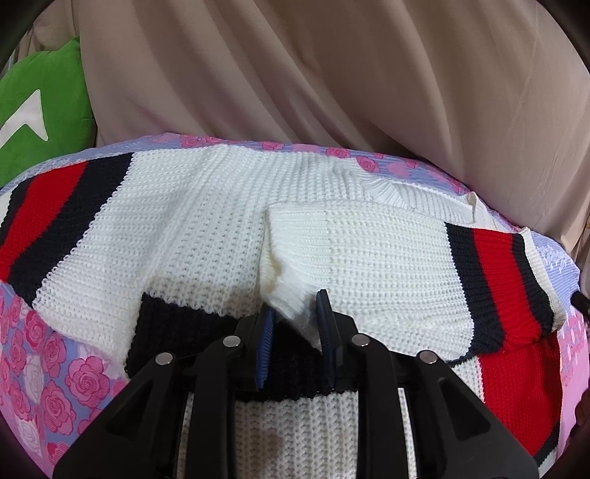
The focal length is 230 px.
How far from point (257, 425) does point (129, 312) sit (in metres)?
0.091

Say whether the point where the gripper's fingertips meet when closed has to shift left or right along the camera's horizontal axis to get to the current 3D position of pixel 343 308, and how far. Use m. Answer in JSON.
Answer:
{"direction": "right", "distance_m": 0.028}

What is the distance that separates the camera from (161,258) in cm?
11.8

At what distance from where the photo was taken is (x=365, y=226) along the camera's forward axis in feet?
0.474

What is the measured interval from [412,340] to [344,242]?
7.7 cm

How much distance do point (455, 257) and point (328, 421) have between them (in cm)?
16.8

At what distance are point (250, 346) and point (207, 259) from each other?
63mm

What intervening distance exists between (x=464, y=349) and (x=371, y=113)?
28.1cm

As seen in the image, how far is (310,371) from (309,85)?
28.9cm

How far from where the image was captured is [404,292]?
13.5cm

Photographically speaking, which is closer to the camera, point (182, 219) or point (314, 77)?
point (182, 219)

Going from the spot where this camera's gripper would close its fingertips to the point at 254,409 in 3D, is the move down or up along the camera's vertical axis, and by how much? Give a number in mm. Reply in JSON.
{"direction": "down", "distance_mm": 47}

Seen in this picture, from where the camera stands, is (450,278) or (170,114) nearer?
(450,278)

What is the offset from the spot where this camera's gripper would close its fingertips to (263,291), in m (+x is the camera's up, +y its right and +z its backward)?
(0.008, -0.015, 0.016)

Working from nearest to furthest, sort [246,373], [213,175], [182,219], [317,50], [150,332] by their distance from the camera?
1. [246,373]
2. [150,332]
3. [182,219]
4. [213,175]
5. [317,50]

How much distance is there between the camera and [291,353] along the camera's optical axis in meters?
0.104

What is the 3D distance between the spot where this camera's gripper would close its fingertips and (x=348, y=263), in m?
0.039

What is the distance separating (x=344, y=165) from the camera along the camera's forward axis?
0.654 feet

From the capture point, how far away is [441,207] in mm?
211

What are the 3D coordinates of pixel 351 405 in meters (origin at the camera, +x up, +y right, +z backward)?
(-0.084, 0.030, -0.089)

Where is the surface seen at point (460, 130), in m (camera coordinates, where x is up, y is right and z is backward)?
(0.141, 0.214, -0.205)

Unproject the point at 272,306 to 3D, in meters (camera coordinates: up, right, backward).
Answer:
(-0.033, -0.010, -0.109)

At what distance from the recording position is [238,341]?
3.04 inches

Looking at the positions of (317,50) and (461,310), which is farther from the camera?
(317,50)

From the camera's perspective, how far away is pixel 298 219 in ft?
0.464

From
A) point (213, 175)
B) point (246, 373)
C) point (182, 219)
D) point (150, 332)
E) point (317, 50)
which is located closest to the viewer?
point (246, 373)

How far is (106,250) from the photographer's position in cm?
11.2
